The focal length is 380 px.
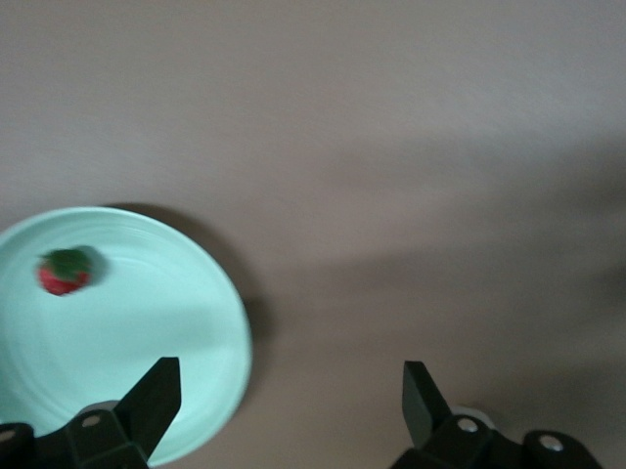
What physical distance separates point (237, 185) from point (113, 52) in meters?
0.119

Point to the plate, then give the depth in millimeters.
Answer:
(166, 322), 285 millimeters

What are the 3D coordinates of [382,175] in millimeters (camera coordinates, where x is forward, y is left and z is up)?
(275, -49, 46)

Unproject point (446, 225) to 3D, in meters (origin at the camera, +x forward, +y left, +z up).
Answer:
(0.285, -0.098, 0.010)

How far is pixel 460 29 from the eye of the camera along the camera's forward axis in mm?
259

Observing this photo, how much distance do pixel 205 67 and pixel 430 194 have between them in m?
0.182

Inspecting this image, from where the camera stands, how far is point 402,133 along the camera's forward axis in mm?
270

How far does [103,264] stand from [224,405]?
13.7 centimetres

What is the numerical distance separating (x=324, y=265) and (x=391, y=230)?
57 mm

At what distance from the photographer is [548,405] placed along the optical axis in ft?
1.046

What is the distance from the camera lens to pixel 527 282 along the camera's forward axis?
11.68 inches

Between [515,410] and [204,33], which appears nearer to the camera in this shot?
[204,33]

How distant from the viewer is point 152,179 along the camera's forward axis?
268 mm

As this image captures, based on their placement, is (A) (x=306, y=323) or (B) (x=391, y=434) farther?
(B) (x=391, y=434)

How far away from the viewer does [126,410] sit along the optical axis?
4.52 inches

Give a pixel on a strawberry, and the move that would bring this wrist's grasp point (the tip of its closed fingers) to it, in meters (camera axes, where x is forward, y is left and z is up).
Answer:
(64, 272), offset (0.085, 0.157, 0.040)

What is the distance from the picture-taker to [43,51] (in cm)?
25.0

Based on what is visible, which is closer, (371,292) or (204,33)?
(204,33)

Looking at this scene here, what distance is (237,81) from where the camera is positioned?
0.849ft
